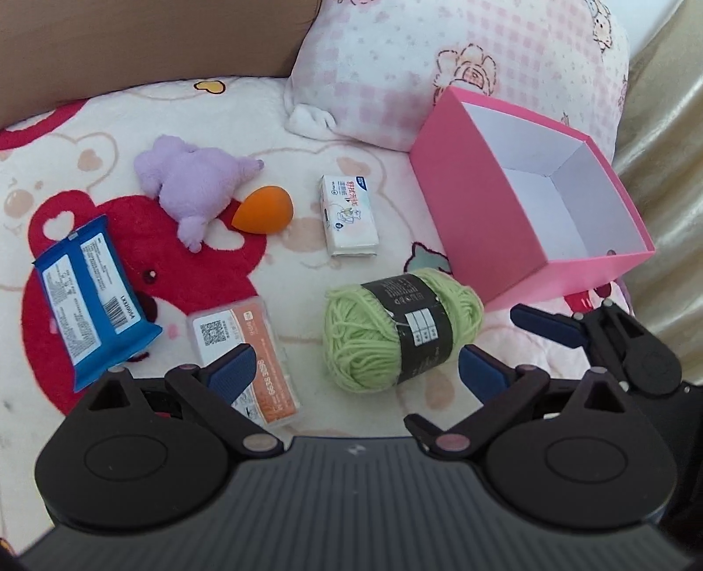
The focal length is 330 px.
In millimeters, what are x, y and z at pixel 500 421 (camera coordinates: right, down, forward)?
(34, 35, 66)

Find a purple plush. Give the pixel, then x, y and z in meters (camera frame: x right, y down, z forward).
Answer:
(193, 185), at (-0.129, -0.069, 0.236)

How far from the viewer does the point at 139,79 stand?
0.283 meters

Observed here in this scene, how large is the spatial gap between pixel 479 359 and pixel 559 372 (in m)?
0.266

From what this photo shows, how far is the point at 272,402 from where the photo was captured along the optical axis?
193mm

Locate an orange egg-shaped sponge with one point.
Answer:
(264, 215)

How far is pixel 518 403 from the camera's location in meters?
0.072

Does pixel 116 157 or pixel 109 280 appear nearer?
pixel 109 280

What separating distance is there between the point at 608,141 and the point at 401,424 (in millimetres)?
625

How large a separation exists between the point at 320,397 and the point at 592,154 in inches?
19.46

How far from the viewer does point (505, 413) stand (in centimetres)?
6.8

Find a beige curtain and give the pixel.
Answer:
(659, 132)

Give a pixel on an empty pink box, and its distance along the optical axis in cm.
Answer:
(541,220), 40.4 cm

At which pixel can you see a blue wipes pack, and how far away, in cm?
(90,294), 18.5 cm

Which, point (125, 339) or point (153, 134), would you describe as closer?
point (125, 339)

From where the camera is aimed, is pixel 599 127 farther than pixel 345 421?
Yes

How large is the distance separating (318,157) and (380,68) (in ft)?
0.392

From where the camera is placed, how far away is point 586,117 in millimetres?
414

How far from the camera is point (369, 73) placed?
0.304 meters

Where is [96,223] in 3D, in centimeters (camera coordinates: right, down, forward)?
(-21.8, -4.0, 21.2)

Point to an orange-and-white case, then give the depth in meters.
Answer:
(269,360), 0.204 meters

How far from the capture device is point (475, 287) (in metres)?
0.282

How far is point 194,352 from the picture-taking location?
21.5 cm
